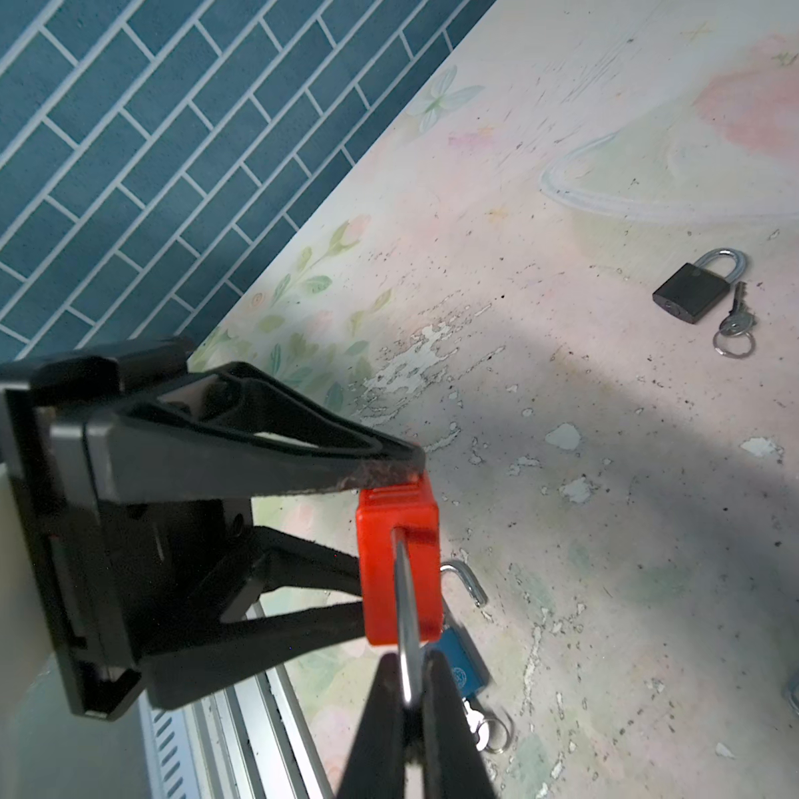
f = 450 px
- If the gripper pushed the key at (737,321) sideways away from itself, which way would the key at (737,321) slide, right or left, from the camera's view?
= right
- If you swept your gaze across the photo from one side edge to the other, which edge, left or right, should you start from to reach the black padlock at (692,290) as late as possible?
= left
